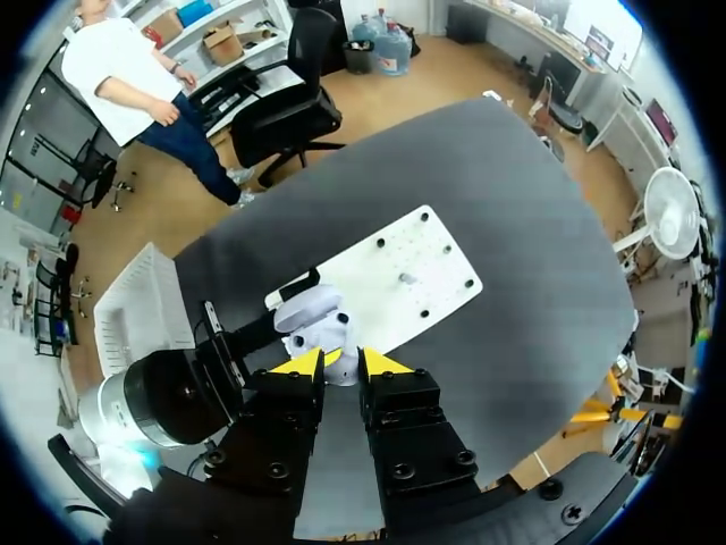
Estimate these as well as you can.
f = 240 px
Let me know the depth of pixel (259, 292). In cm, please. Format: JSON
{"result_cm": 37}
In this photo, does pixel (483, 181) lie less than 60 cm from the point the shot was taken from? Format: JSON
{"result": true}
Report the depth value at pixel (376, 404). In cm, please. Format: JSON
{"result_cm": 7}
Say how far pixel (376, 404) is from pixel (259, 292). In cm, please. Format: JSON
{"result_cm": 34}
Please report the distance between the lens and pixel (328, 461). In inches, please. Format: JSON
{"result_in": 11}
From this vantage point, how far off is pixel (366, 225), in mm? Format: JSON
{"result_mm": 373}
